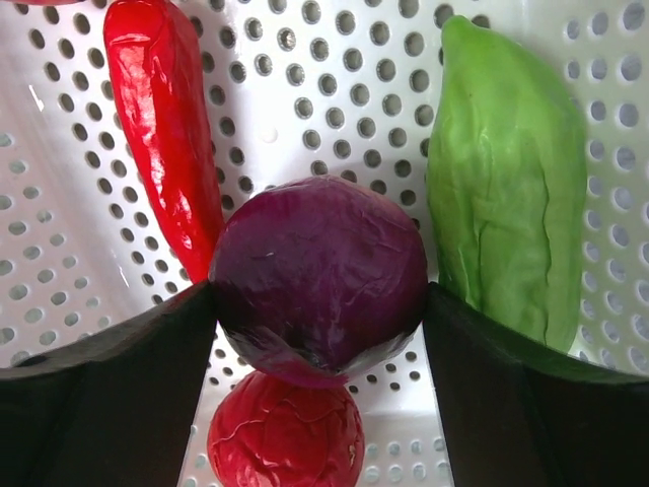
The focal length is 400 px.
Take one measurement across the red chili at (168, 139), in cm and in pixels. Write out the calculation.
True span ≈ 2.7 cm
Opposite edges: (130, 145), (210, 133)
Apparent span = √((210 - 130)² + (145 - 133)²) = 81 px
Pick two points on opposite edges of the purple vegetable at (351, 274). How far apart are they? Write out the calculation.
True span ≈ 6.3 cm
Opposite edges: (219, 305), (425, 258)
Apparent span = √((425 - 219)² + (305 - 258)²) = 211 px
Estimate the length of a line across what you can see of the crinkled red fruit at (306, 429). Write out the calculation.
True span ≈ 6.3 cm
Opposite edges: (210, 429), (361, 429)
Apparent span = 361 - 210 = 151 px
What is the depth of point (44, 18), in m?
0.149
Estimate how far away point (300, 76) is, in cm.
14.6
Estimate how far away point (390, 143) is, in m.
0.150
